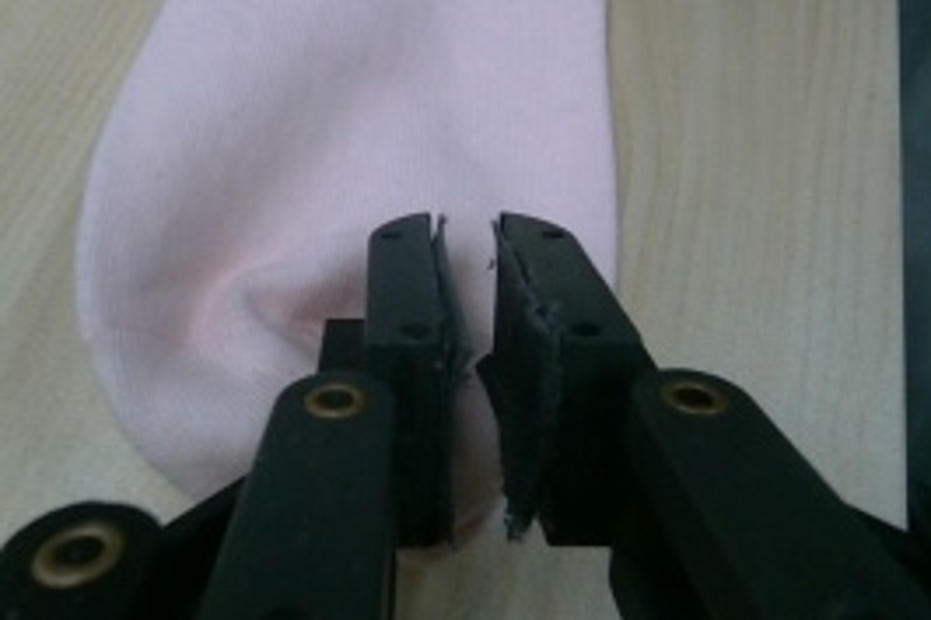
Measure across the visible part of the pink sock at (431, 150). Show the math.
Physical span ≈ 8.9 cm
Endpoints: (107, 130), (613, 162)
Span in the image = √((613 - 107)² + (162 - 130)²) = 507 px
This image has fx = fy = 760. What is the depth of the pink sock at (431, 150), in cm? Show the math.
Distance = focal length × physical span / span in the image = 760 × 8.9 / 507 = 13.3 cm
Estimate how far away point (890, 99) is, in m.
0.151
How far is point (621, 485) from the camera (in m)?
0.071
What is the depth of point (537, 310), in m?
0.080
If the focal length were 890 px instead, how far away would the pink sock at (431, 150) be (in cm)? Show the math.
Distance = focal length × physical span / span in the image = 890 × 8.9 / 507 = 15.6 cm
